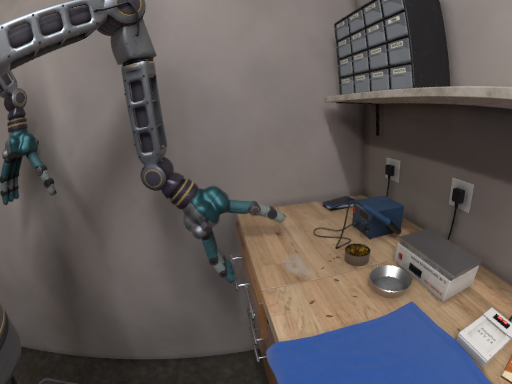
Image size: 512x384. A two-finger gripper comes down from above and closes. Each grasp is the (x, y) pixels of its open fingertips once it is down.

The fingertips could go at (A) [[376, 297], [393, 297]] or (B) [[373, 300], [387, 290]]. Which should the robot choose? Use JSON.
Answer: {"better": "B", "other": "finger_hits_object"}

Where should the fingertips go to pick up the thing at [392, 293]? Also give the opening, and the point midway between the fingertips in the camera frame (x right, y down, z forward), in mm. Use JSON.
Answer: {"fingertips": [[367, 290], [406, 296]], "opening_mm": 90, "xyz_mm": [281, 218, 463]}

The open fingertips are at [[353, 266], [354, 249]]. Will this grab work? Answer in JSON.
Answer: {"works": true}

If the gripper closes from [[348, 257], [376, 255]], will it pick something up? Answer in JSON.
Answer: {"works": false, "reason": "finger_hits_object"}

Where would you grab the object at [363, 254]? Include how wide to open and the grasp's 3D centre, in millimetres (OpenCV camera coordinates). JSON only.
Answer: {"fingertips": [[340, 255], [373, 258]], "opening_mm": 89, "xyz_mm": [264, 171, 614]}

